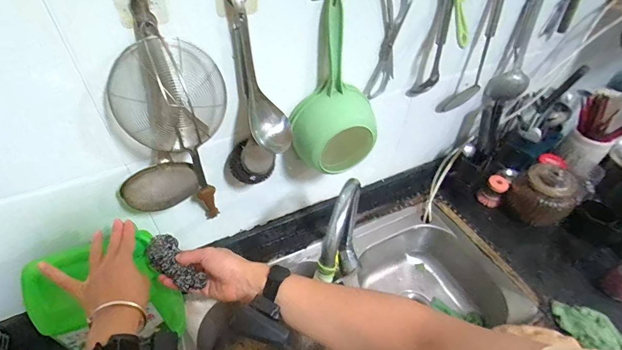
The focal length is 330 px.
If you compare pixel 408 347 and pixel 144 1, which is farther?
pixel 144 1

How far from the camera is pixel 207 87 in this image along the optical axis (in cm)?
51.0

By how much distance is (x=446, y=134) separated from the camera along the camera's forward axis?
0.918 m

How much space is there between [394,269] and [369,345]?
64.0 centimetres

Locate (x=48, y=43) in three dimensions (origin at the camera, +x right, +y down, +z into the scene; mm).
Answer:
(-316, -158, 387)

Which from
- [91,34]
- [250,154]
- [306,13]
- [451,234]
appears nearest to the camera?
[91,34]

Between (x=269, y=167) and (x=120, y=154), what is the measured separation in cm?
24.8

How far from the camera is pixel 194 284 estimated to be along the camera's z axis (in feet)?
1.548

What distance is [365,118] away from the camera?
0.605 m

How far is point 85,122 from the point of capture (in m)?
0.460

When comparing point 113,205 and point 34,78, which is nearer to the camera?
point 34,78

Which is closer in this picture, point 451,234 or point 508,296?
point 508,296

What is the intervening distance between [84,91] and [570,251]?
1121 millimetres

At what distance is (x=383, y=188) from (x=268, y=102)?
516mm

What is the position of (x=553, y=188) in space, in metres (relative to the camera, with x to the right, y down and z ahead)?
(0.593, 0.032, 0.835)

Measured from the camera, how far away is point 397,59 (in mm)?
739

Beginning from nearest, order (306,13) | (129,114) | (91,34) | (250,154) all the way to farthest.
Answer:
(91,34), (129,114), (306,13), (250,154)

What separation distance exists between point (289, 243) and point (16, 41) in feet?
2.061

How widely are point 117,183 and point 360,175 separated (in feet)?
2.524

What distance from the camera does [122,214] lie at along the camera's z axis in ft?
1.890

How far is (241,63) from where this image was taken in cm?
49.4

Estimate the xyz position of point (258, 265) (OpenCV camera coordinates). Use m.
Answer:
(-0.072, 0.124, 0.453)

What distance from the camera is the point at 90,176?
1.692ft
